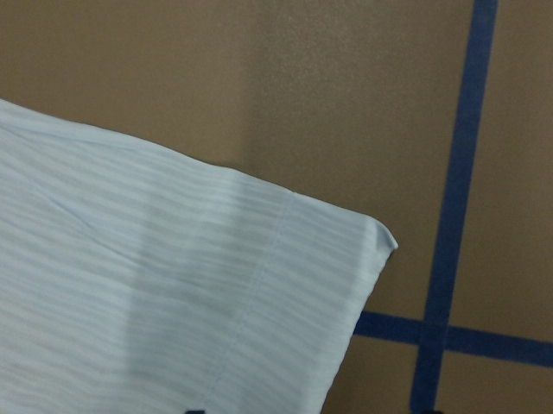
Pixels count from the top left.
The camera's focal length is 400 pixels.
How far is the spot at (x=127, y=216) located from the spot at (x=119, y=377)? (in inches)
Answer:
about 2.4 inches
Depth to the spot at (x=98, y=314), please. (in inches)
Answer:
about 6.1 inches
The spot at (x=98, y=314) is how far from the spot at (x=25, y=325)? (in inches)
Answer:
about 1.1 inches
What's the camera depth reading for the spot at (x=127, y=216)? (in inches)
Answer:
about 6.2 inches
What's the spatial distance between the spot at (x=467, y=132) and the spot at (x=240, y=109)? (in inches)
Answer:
about 3.6 inches
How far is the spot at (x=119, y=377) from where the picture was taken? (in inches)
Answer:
about 6.0 inches
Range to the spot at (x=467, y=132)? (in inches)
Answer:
about 6.4 inches
